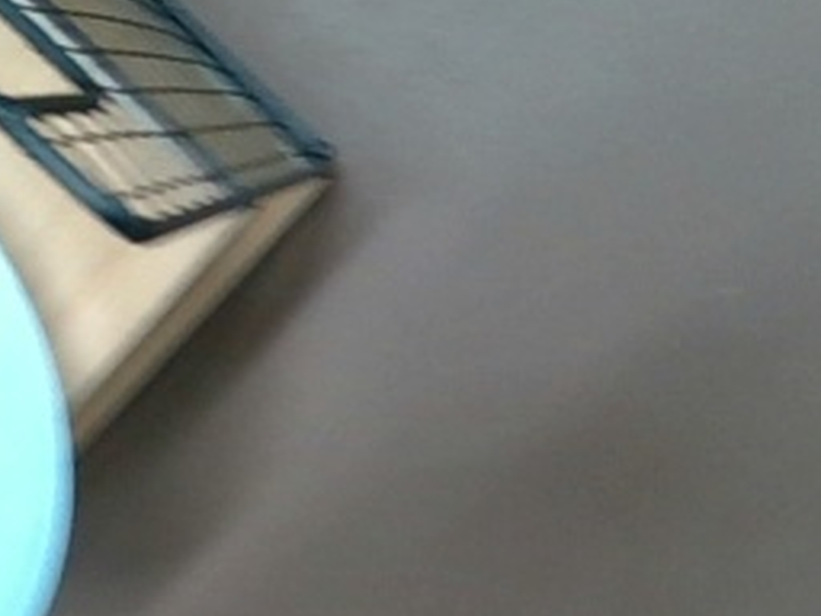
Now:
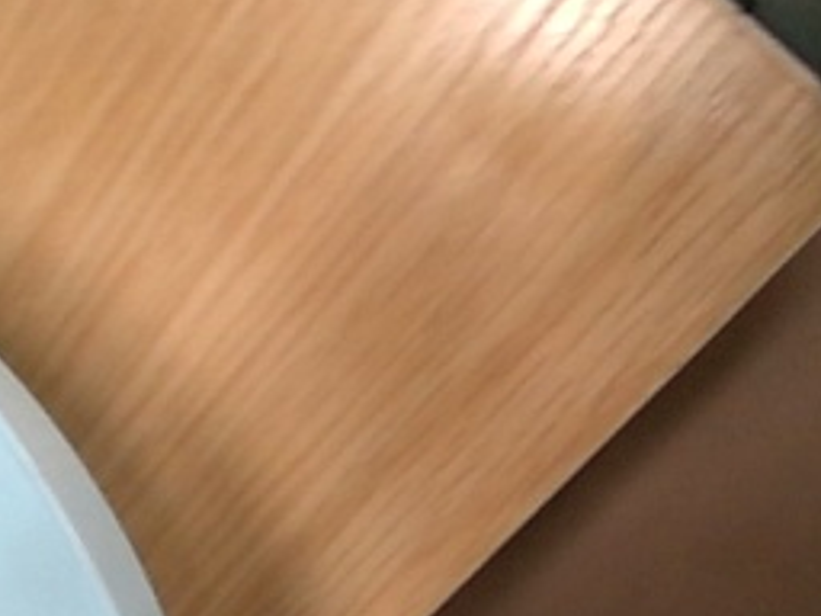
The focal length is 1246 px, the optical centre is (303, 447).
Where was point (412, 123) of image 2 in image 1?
[10, 187]
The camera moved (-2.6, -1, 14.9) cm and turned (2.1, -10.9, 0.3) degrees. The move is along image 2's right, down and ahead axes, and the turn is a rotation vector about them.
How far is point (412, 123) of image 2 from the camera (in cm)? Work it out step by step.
In image 1: (10, 187)
Lens distortion: small
Without the rotation = (10, 187) rotated by (-2.1, 10.9, -0.3) degrees = (252, 241)
Shift in x = 252 − 412 = -160 px
Pixels from centre = 252 − 303 = -51 px
Depth = (focal length × move right − pixels from centre × move ahead) / shift = (1246 × (-2.6) − (-51) × 14.9) / (-160) = (-3239.6 − (-759.9)) / (-160) = -2479.7 / (-160) = 15.5 cm
